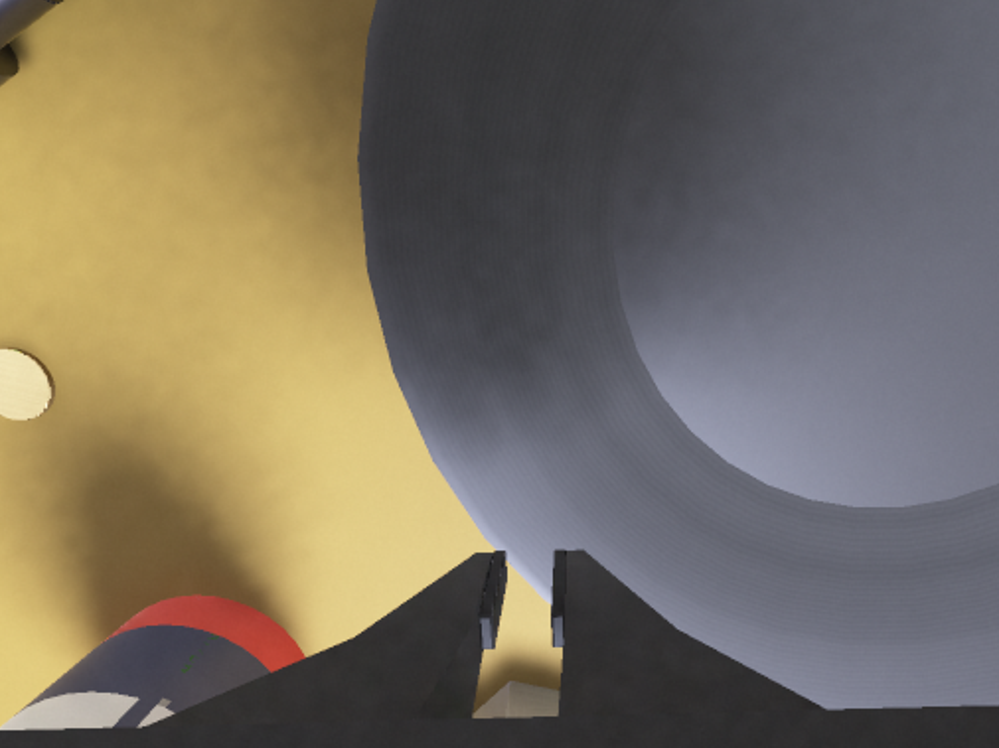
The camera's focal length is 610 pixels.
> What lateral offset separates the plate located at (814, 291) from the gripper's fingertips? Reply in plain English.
Approximately 7.1 cm right.
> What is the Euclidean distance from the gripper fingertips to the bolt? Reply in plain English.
About 15.9 cm from the bolt.
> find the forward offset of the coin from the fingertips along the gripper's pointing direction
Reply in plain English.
Close to 4.6 cm.
